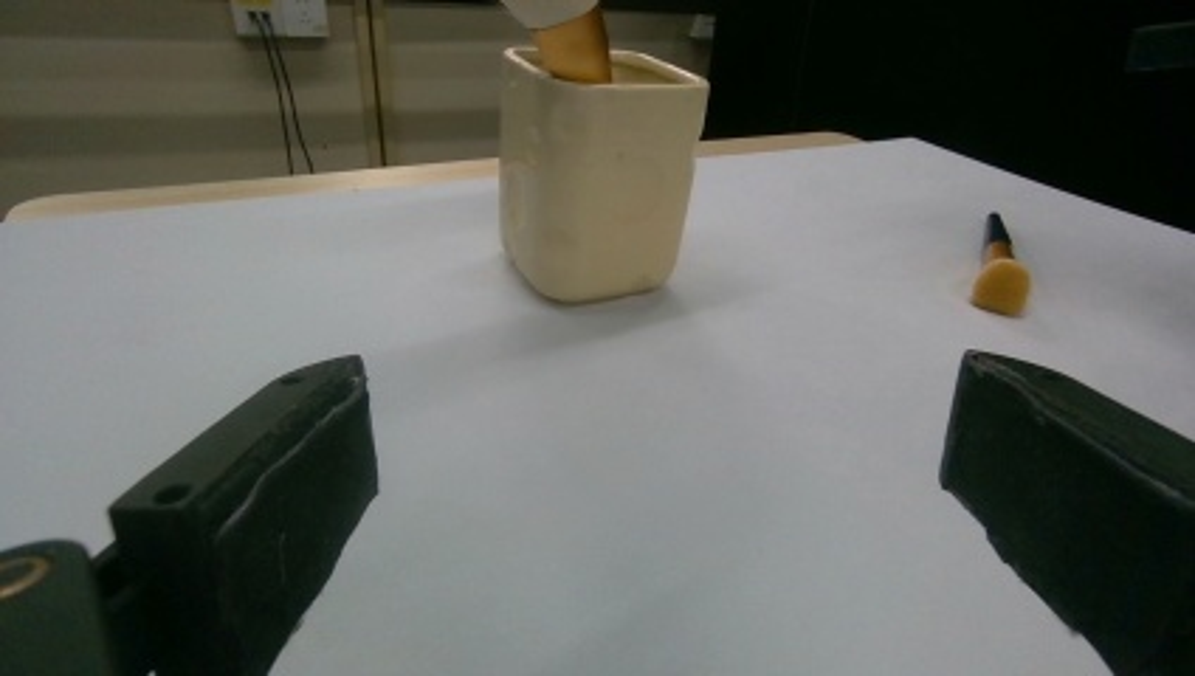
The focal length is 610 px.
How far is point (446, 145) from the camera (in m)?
1.549
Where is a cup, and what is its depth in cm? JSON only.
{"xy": [598, 139], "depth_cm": 26.3}
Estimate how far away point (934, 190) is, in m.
0.536
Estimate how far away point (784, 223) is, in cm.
43.9
